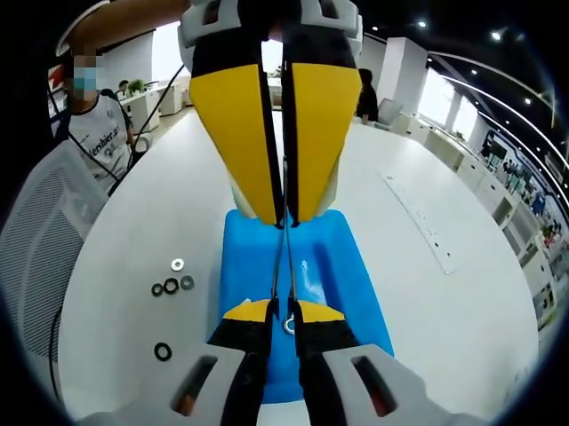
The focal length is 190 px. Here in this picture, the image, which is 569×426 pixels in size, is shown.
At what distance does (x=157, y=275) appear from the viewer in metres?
0.17

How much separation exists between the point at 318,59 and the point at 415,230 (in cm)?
32.6

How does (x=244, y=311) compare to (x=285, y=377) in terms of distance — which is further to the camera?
(x=285, y=377)

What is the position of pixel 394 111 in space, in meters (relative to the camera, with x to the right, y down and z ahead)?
(1.327, -1.305, 1.780)

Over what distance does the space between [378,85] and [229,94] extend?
4710 millimetres

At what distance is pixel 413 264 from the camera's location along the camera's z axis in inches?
8.66

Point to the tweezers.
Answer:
[290,259]

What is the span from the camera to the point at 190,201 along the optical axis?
25.4 centimetres

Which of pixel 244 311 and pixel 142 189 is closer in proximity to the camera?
pixel 244 311

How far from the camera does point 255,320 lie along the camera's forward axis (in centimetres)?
7.9

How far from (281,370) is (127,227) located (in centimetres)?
26.5

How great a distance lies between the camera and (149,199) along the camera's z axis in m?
0.25

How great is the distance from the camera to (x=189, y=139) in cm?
41.5

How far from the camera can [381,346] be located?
0.10 metres

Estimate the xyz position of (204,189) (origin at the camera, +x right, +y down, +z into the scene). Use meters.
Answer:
(-0.130, -0.043, 0.277)

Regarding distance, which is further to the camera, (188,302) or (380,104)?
(380,104)

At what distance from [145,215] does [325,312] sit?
27.1 centimetres

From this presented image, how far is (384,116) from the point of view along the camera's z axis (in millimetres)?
1912
